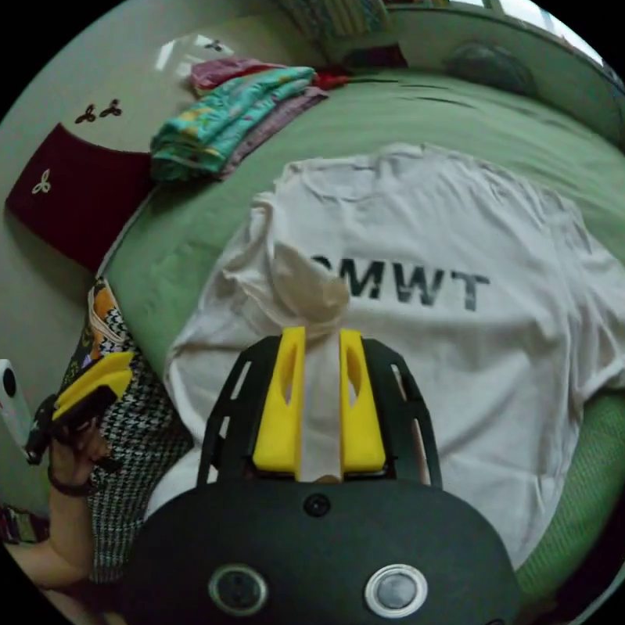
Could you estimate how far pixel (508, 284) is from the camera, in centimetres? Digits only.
14.3
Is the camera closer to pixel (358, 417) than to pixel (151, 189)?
Yep
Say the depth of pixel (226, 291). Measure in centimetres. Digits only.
26.6
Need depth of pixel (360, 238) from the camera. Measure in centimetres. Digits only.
21.6
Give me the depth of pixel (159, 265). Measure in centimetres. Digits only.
39.6
